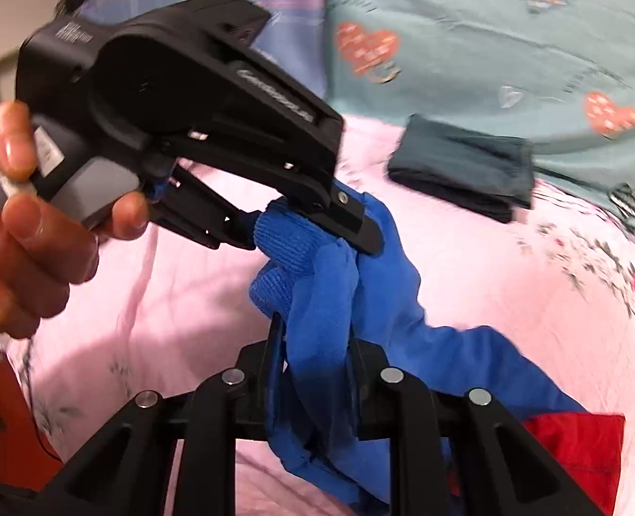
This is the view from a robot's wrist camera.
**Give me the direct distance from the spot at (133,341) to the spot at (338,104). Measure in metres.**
0.689

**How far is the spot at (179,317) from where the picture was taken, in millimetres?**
268

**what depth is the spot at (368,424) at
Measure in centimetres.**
6.6

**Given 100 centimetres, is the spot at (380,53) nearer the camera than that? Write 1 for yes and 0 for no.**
1

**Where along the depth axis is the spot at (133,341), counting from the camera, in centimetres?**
23.9

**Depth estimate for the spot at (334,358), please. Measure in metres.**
0.103

